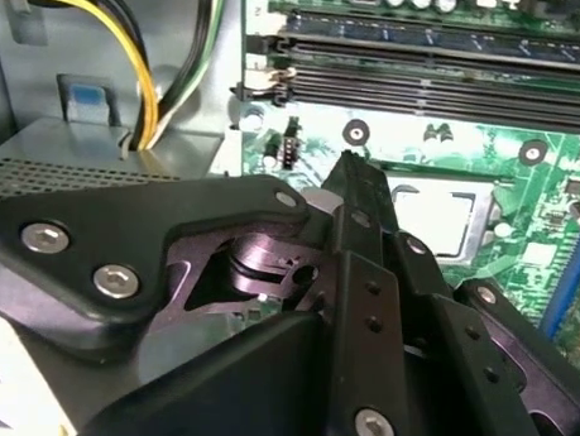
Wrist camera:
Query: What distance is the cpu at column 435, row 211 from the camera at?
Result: 222 mm.
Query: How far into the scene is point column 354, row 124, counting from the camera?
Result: 210 mm.
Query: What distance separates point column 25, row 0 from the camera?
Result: 206 mm.
